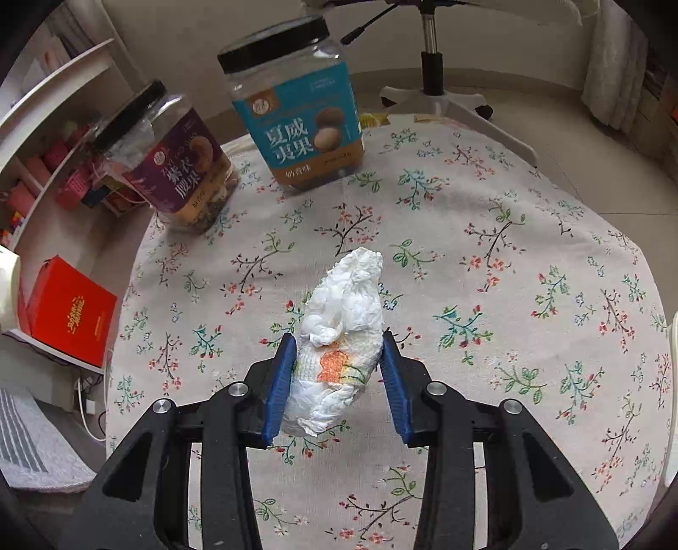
Q: Depth to the spot at pixel column 276, row 248, please. Measure in inches.
A: ~8.7 inches
Q: Distance of the spot at pixel column 155, row 237 from camera < 5.1 inches? Return a boolean.
A: false
Q: Is the spot at pixel column 367, row 332 further away from the camera than the spot at pixel column 389, row 418? Return a boolean.
A: false
Q: Determine the additional camera distance of the spot at pixel column 360, row 99 over the spot at pixel column 200, row 261. Measure in inches.
A: ~23.9 inches
